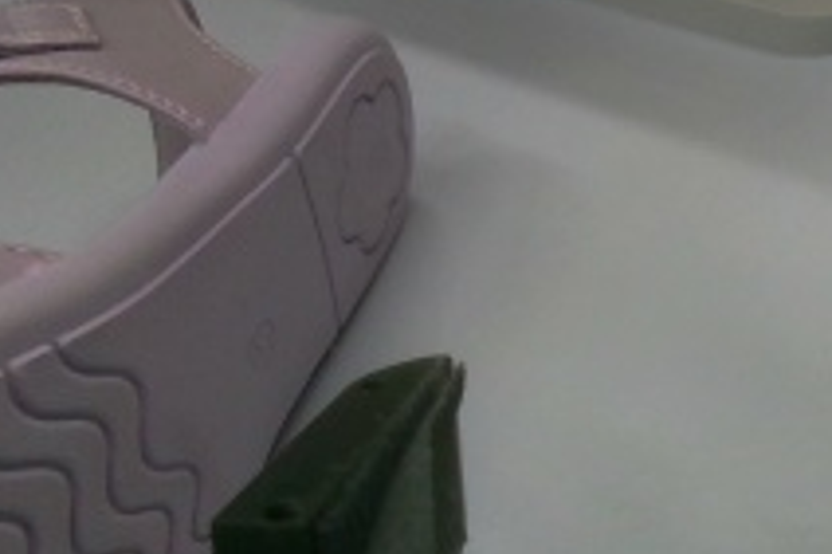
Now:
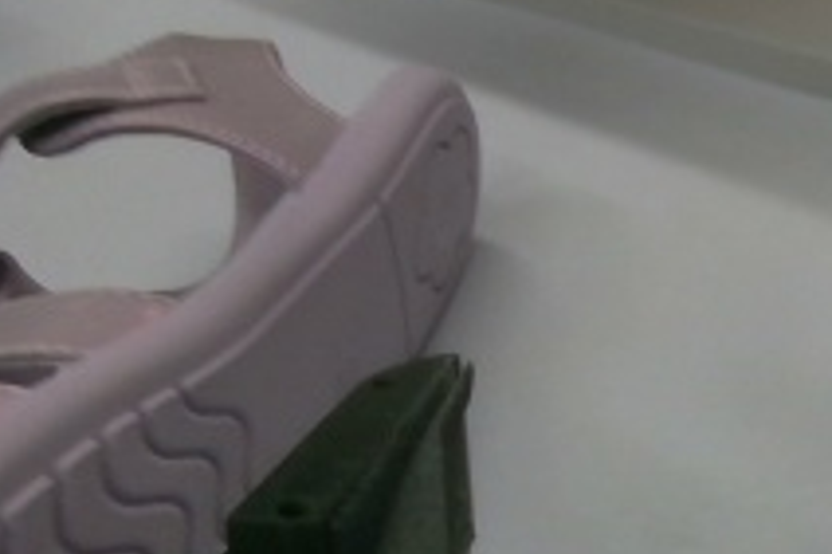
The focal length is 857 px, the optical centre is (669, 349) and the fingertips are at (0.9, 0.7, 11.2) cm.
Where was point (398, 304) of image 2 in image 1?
[321, 265]
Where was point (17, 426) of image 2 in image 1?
out of view
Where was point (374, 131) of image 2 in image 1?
[288, 82]
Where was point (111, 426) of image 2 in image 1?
out of view
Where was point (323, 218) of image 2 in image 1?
[228, 170]
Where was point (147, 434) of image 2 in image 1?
[15, 393]
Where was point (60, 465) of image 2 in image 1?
out of view
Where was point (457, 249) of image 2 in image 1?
[389, 211]
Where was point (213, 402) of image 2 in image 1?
[99, 362]
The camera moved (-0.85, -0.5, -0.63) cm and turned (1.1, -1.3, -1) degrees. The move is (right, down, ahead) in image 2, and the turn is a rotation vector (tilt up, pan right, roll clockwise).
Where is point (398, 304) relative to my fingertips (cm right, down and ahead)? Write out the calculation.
Same point in image 1: (321, 265)
Lens distortion: small
With the camera's turn undone = (321, 265) rotated by (-1.1, 1.3, 1) degrees = (345, 276)
Disparity in x = 345 - 398 = -53 px
Pixels from centre = 345 - 669 = -324 px
Depth = (focal length × move right - pixels from centre × move ahead) / disparity = (857 × (-0.85) - (-324) × (-0.63)) / (-53) = (-728.45 - 204.12) / (-53) = -932.57 / (-53) = 17.6 cm
Right of the camera = (x - centre x) × depth / focal length = (398 - 669) × 17.6 / 857 = -5.6 cm
Down from the camera = (y - centre y) × depth / focal length = (304 - 349) × 17.6 / 857 = -0.9 cm
From the fingertips = (right, down, depth) - fingertips = (-5.6, -0.9, 17.6) - (0.9, 0.7, 11.2) = (-6.5, -1.6, 6.4) cm
Between the fingers? no
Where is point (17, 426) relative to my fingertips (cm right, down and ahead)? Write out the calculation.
Same point in image 1: out of view, so can't triangulate
Estimated depth ≈ 9.6 cm
Right of the camera = (x - centre x) × depth / focal length = (17 - 669) × 9.6 / 857 = -7.3 cm
Down from the camera = (y - centre y) × depth / focal length = (426 - 349) × 9.6 / 857 = 0.9 cm
From the fingertips = (right, down, depth) - fingertips = (-7.3, 0.9, 9.6) - (0.9, 0.7, 11.2) = (-8.2, 0.2, -1.6) cm
Between the fingers? no
